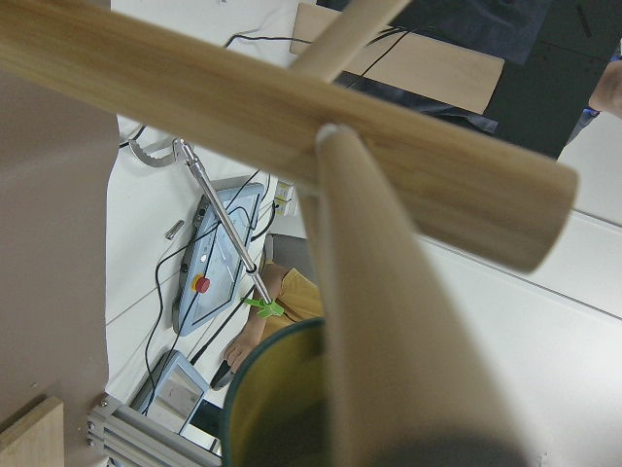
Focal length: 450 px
Give the 3D distance separating the point at (228, 112) and the point at (200, 126).
Straight line: 0.009 meters.
How far is the thick peg at (389, 321) located from the point at (4, 349)?
approx 0.409 meters
Tell me how far into the scene the point at (228, 112) sits, measured from the camera.
Approximately 0.098 meters.
